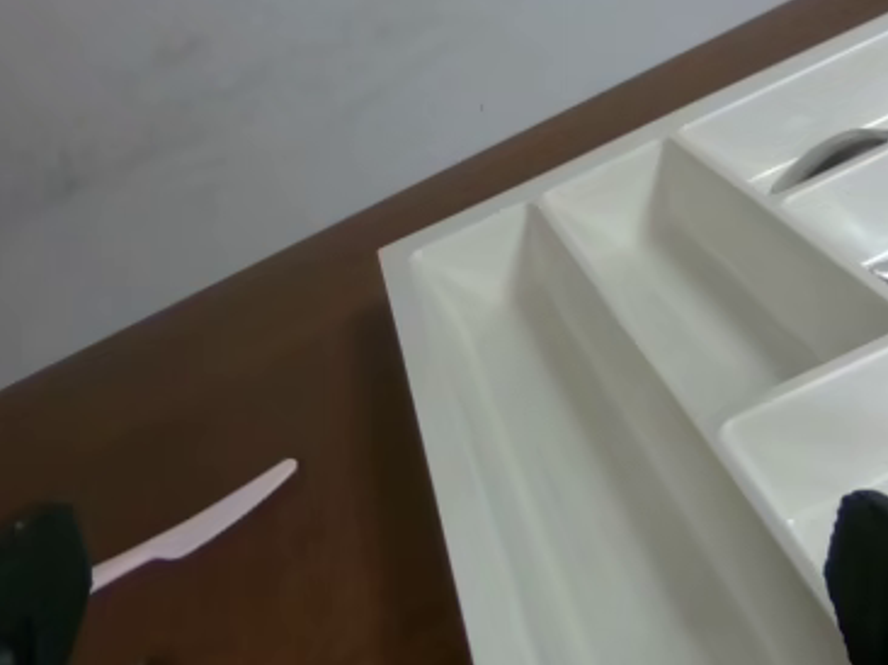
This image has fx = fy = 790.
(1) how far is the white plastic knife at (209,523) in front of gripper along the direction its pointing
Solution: 0.22 m
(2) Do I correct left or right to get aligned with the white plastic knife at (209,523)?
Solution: left
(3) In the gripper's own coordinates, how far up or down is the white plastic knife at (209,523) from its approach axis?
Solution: 0.22 m down
